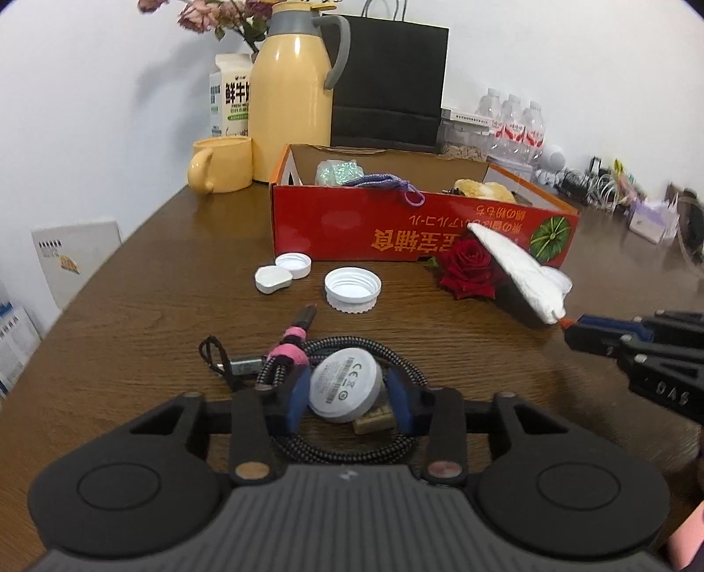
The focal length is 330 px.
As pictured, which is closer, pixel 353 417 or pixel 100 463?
pixel 100 463

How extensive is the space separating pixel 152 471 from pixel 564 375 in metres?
0.244

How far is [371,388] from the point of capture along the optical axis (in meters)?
0.148

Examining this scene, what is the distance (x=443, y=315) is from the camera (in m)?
0.245

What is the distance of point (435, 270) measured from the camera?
0.980ft

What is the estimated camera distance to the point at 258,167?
1.604 feet

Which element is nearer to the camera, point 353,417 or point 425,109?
point 353,417

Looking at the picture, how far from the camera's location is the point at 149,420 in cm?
7.6

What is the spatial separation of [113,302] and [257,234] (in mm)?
170

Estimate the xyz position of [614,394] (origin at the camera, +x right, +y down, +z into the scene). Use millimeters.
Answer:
(199, 76, 179)

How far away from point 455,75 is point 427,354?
724 mm

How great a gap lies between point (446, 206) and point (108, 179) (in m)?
0.883

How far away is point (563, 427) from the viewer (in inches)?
2.81

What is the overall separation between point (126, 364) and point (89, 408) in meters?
0.042

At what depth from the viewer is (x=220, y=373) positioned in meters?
0.175

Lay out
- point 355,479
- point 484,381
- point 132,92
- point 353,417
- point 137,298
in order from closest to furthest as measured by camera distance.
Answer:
1. point 355,479
2. point 353,417
3. point 484,381
4. point 137,298
5. point 132,92

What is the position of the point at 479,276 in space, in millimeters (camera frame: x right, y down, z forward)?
(106, -14, 255)

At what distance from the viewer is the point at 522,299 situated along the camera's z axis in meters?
0.272

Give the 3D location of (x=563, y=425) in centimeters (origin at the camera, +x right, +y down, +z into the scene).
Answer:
(5.9, 3.7, 7.2)

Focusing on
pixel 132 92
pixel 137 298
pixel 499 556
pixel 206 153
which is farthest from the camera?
pixel 132 92

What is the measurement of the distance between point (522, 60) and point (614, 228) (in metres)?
0.474

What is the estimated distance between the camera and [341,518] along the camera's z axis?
0.152 feet

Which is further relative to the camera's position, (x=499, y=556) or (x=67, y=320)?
(x=67, y=320)
